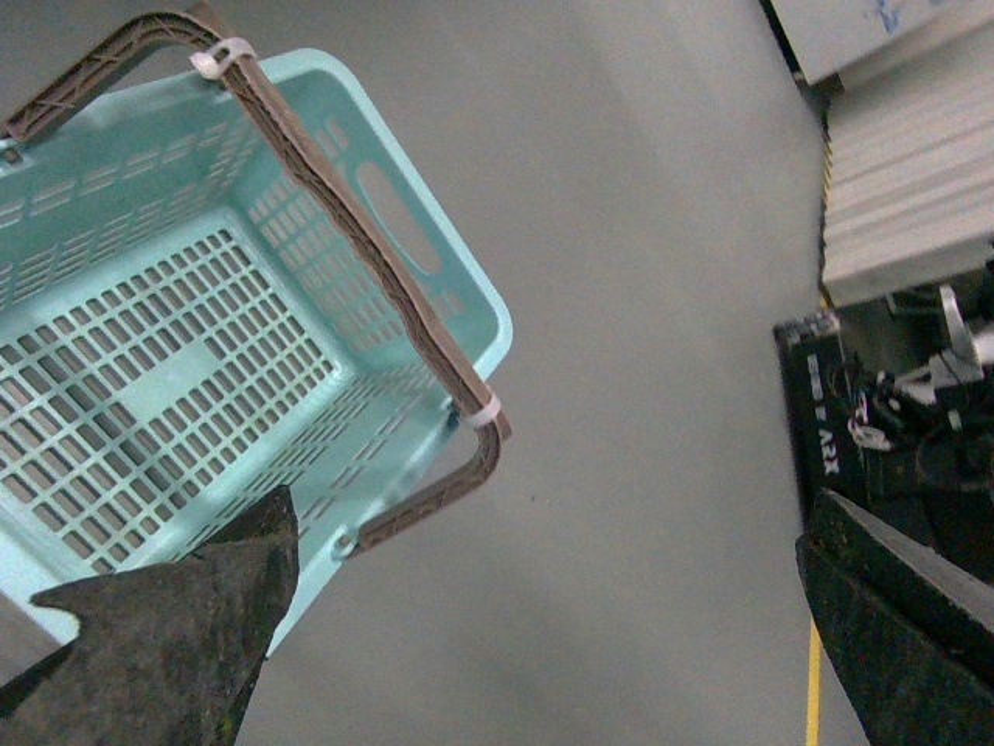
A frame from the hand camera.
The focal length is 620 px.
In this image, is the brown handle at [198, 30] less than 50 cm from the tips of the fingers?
yep
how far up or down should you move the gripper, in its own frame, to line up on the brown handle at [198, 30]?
up by 6.8 cm
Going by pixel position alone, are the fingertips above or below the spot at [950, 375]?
below
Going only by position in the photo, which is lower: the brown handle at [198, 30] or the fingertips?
the fingertips
